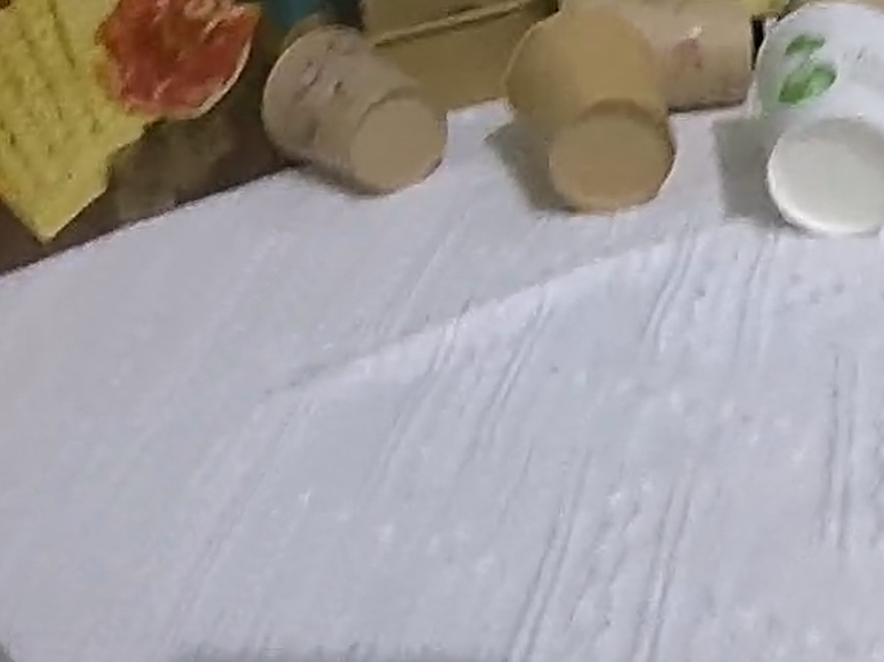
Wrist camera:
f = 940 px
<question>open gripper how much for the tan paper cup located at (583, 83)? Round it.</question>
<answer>approx. 2 inches</answer>
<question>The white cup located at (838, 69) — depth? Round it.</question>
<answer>approx. 13 inches</answer>
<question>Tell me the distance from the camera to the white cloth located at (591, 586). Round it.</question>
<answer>approx. 9 inches</answer>
